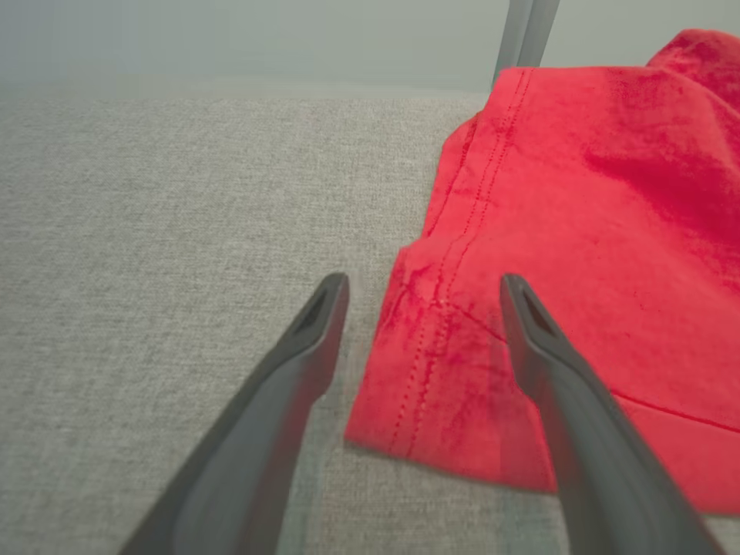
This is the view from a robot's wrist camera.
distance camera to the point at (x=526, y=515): 9.4 cm
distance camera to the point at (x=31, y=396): 11.7 cm
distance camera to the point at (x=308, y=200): 17.2 cm
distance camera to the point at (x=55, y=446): 10.8 cm
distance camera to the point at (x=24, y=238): 15.8 cm
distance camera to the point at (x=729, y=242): 13.5 cm
